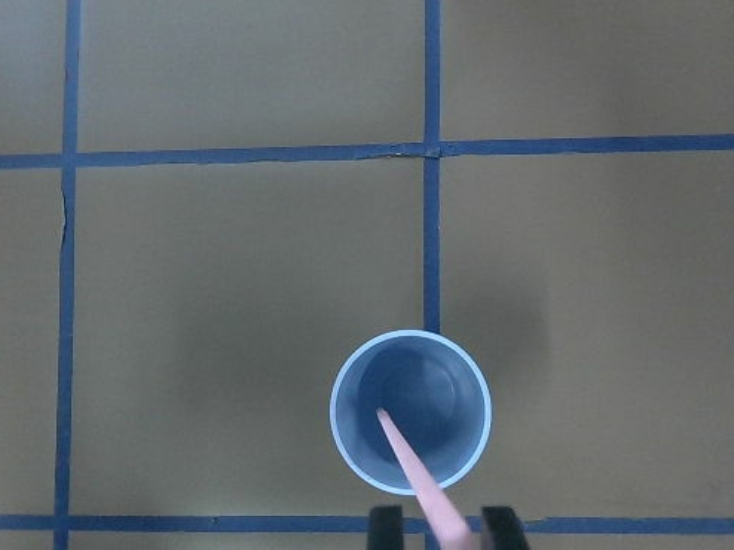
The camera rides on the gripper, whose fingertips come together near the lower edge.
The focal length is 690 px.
distance from fingertips to the pink chopstick?
Options: 0.025 m | 0.073 m | 0.014 m | 0.042 m
Answer: 0.073 m
